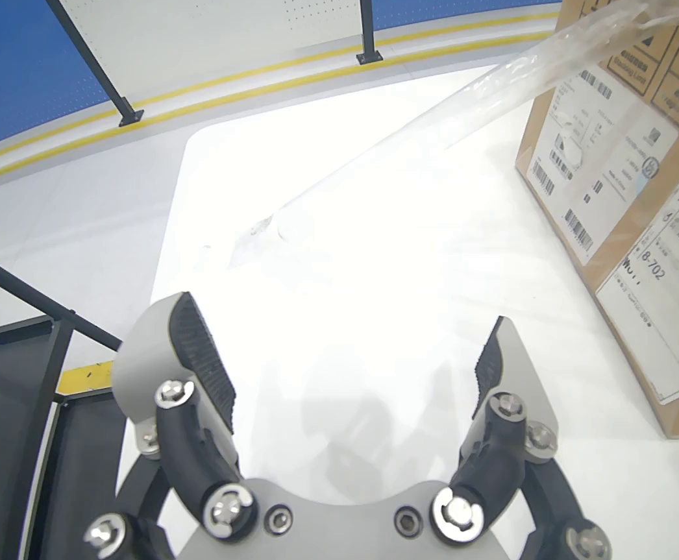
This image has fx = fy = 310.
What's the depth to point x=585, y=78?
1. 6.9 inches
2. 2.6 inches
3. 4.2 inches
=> 1
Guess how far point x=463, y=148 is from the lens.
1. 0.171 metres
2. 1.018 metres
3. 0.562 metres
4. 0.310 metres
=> 4
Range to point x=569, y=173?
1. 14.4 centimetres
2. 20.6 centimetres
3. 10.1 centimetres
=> 2
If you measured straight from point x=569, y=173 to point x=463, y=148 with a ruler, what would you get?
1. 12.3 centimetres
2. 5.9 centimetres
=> 1
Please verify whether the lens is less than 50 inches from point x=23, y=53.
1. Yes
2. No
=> 2
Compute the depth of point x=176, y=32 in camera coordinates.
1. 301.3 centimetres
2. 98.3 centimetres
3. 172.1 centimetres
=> 3
